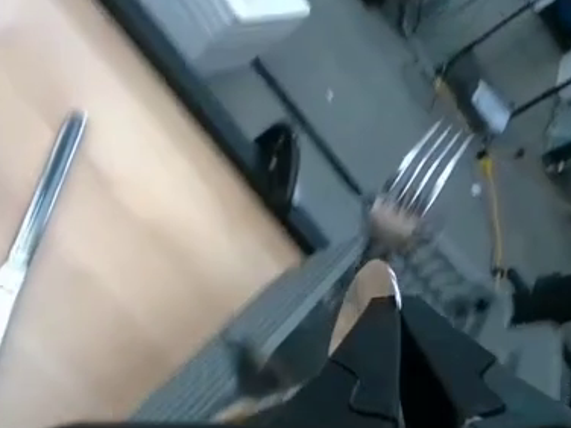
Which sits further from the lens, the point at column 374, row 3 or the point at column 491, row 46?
the point at column 491, row 46
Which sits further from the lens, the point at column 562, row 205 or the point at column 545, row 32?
the point at column 545, row 32
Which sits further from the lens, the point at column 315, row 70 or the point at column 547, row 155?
the point at column 547, row 155
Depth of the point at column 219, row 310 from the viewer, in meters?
0.36 m
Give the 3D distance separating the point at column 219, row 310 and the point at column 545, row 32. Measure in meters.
5.34 m
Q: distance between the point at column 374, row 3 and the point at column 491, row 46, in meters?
1.20 m
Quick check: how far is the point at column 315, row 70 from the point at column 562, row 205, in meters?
2.40 m
